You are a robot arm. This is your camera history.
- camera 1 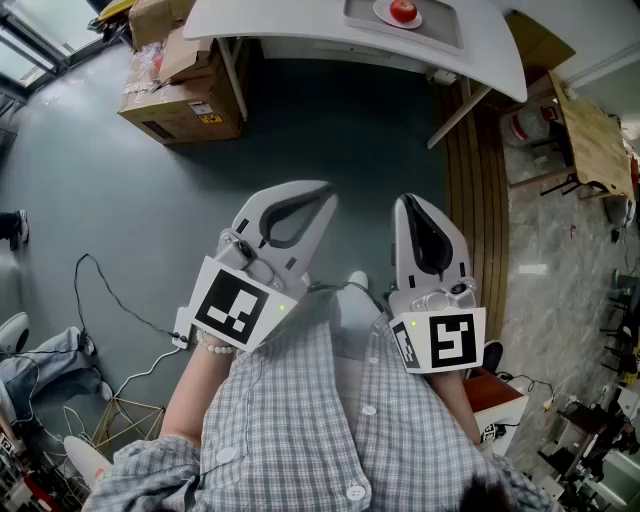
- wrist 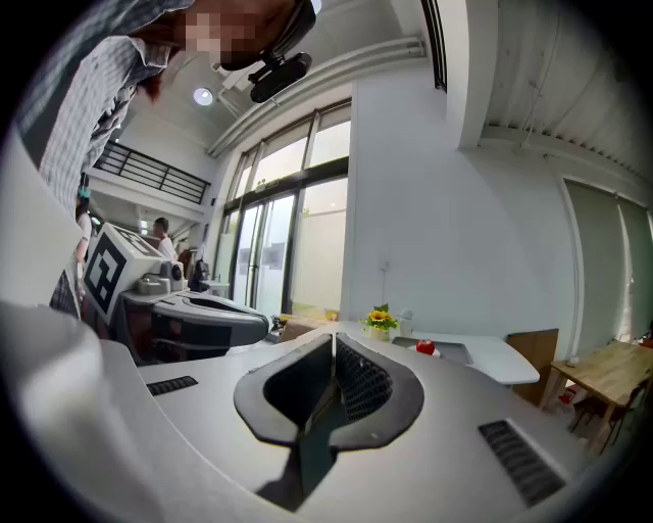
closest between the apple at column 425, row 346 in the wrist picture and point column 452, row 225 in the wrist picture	The apple at column 425, row 346 in the wrist picture
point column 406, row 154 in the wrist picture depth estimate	127 centimetres
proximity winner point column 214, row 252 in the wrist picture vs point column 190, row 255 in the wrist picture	Point column 190, row 255 in the wrist picture
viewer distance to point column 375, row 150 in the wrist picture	143 centimetres
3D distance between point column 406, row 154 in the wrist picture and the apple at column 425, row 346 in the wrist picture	162 centimetres
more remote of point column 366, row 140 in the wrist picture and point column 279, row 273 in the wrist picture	Point column 279, row 273 in the wrist picture
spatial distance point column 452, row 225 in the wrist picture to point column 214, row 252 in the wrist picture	459 centimetres
